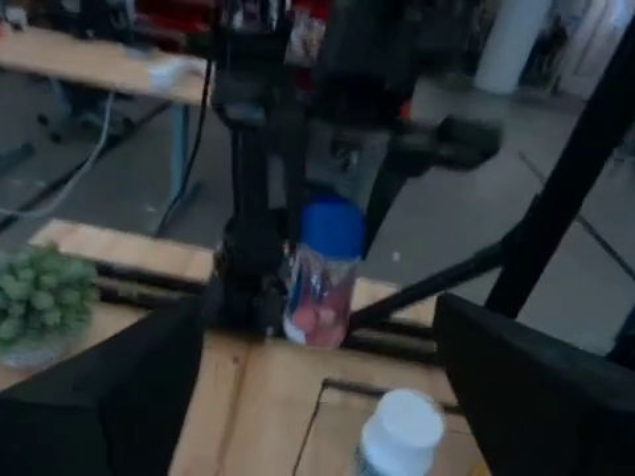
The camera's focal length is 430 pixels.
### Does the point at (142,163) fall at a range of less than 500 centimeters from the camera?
Yep

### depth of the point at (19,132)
Approx. 302 centimeters

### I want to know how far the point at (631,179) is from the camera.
Approx. 444 centimeters

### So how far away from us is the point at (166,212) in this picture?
Approx. 248 centimeters

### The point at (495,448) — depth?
Approx. 9 centimeters

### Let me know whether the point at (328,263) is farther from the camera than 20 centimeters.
Yep

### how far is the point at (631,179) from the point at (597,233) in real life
Approx. 178 centimeters

